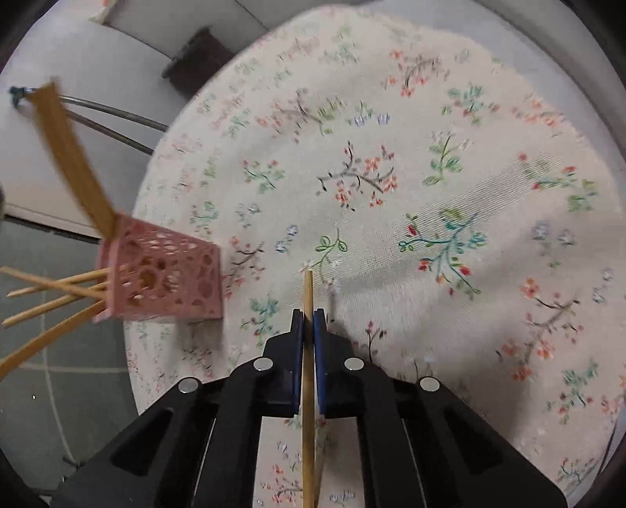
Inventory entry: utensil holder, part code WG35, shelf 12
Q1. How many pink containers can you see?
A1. Just one

Q2. Less than 6.9 inches between the lens and the spot at pixel (493, 166)? Yes or no?
A2. Yes.

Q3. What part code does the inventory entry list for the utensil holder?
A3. The part code listed is WG35.

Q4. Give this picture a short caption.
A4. A robot gripper holds a wooden stick above a flowery tablecloth.

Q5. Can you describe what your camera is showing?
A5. My black gripper is holding a thin wooden stick over a round table with a floral cloth, and a pink perforated holder with more sticks in it is on the left.

Q6. How far back from the lens is the wooden chopstick located at (308, 289)? A rough figure will do. Say it as you would aloud.
A6. Five inches.

Q7. Of the spot at pixel (288, 357) and the holder located at (164, 274), which one is farther from the camera?
A7. The holder located at (164, 274).

